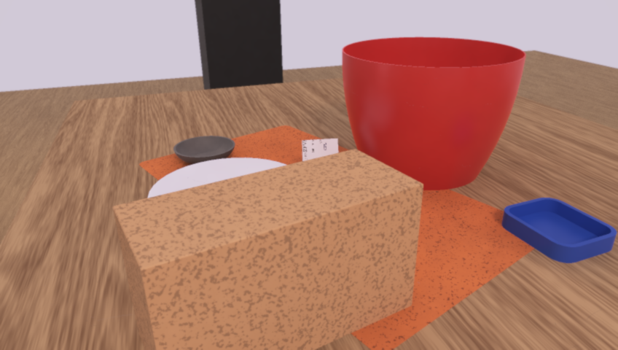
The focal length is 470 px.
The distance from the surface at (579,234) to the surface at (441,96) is 0.212 m.
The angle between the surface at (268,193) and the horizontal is 0°.
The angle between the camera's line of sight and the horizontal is 24°.
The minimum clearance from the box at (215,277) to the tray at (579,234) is 0.170 m.
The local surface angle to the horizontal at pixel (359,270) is 90°.
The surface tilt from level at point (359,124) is 78°.
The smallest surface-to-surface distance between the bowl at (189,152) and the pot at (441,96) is 0.179 m.
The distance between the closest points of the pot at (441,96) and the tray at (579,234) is 0.080 m.
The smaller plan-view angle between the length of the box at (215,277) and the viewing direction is 60°.
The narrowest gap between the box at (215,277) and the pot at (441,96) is 0.147 m.
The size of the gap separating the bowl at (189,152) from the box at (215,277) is 0.286 m.
